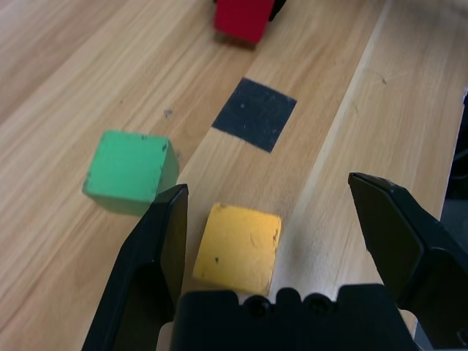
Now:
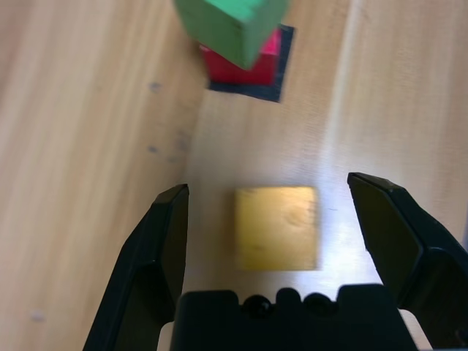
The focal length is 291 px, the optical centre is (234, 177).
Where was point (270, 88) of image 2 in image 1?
[265, 140]
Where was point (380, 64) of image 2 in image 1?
[361, 145]
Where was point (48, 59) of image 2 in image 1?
[90, 71]
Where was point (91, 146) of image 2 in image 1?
[96, 145]
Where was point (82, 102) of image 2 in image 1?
[104, 109]
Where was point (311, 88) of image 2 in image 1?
[299, 149]
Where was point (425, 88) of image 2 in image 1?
[396, 173]
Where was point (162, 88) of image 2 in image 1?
[175, 116]
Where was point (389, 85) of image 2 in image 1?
[366, 163]
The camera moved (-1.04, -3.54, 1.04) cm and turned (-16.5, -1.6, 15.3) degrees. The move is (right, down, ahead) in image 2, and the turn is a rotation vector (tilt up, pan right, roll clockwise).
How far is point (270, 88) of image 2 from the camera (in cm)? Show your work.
Match in image 1: (265, 140)
Lens distortion: small
Without the rotation = (265, 140) rotated by (16.5, 1.6, -15.3) degrees = (253, 41)
Disparity in y = 41 − 88 = -47 px
Pixels from centre = 41 − 177 = -136 px
Depth = (focal length × move down − pixels from centre × move ahead) ÷ disparity = (291 × (-3.54) − (-136) × 1.04) ÷ (-47) = (-1030.14 − (-141.44)) ÷ (-47) = -888.7 ÷ (-47) = 18.9 cm
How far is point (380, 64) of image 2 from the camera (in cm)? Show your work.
Match in image 1: (361, 145)
Lens distortion: small
Without the rotation = (361, 145) rotated by (16.5, 1.6, -15.3) degrees = (357, 16)
Disparity in y = 16 − 64 = -48 px
Pixels from centre = 16 − 177 = -161 px
Depth = (focal length × move down − pixels from centre × move ahead) ÷ disparity = (291 × (-3.54) − (-161) × 1.04) ÷ (-48) = (-1030.14 − (-167.44)) ÷ (-48) = -862.7 ÷ (-48) = 18.0 cm
